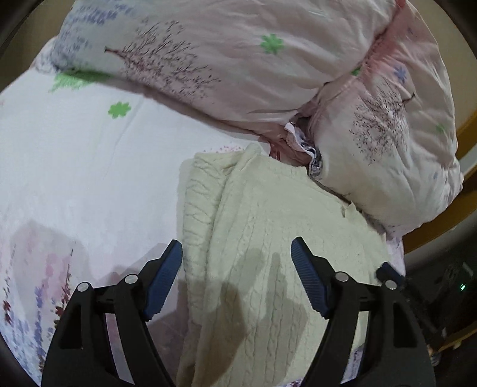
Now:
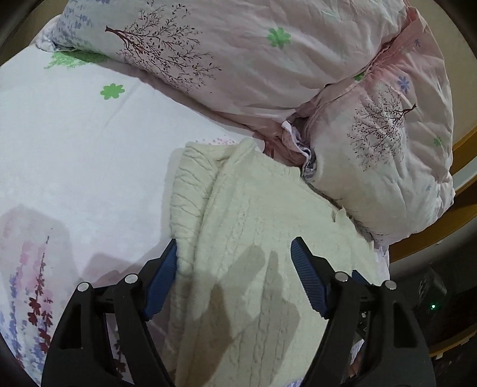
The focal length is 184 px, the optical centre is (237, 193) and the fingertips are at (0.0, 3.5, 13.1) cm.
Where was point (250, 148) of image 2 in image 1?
[256, 153]
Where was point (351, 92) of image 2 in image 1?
[349, 88]
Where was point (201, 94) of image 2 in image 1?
[204, 105]
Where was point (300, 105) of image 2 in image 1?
[301, 106]
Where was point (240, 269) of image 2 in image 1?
[252, 269]
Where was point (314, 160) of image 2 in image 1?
[319, 158]
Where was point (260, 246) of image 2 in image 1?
[270, 247]
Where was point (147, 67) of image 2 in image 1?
[150, 83]
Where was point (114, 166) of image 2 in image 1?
[128, 181]
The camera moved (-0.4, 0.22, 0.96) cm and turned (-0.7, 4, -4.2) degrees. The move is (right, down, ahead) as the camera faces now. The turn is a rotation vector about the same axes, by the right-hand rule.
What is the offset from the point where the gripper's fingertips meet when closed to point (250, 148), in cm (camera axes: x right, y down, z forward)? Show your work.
Same point in image 1: (256, 153)
Lens distortion: small
Without the rotation = (256, 153) rotated by (0.7, -4, 4.2) degrees = (246, 152)
Disparity in x = 246 - 250 = -4 px, too small to triangulate
Depth ~ 18.4 cm
Right of the camera = (x - centre x) * depth / focal length = (250 - 237) * 18.4 / 184 = 1.3 cm
Down from the camera = (y - centre y) * depth / focal length = (148 - 193) * 18.4 / 184 = -4.5 cm
Offset = (right, down, depth) - fingertips = (1.3, -4.5, 18.4) - (0.0, 3.5, 13.1) = (1.3, -8.0, 5.3) cm
Would closing now pinch that exact spot? no
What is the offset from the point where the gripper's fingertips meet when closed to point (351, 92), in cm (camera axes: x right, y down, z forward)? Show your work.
Same point in image 1: (349, 88)
Lens distortion: too large to triangulate
Depth ~ 19.1 cm
Right of the camera ~ 16.0 cm
Down from the camera ~ -14.1 cm
Offset = (right, down, depth) - fingertips = (16.0, -14.1, 19.1) - (0.0, 3.5, 13.1) = (16.0, -17.6, 6.0) cm
Would closing now pinch that exact spot? no
